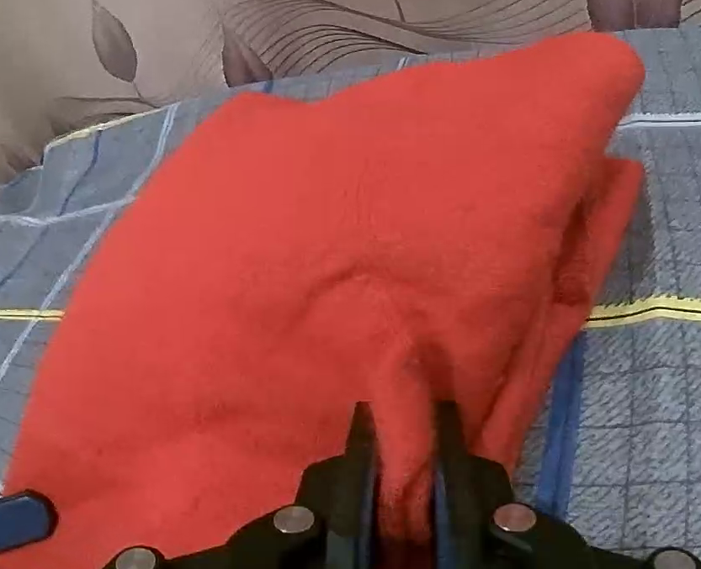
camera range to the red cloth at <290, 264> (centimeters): 14.8
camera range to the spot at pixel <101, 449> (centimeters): 14.8
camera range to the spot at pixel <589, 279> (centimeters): 14.1
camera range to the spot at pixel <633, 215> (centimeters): 16.2
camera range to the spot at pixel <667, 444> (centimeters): 11.0
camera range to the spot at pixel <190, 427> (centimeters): 14.1
